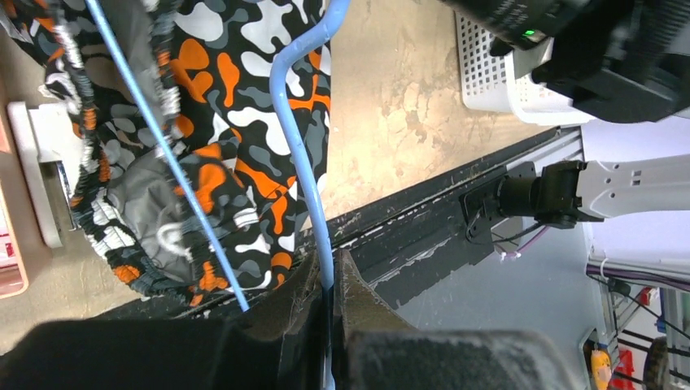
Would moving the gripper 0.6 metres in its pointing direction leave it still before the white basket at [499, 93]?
nope
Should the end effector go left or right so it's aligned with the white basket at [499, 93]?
right
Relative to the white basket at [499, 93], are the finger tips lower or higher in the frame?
lower
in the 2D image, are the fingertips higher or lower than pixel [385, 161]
lower
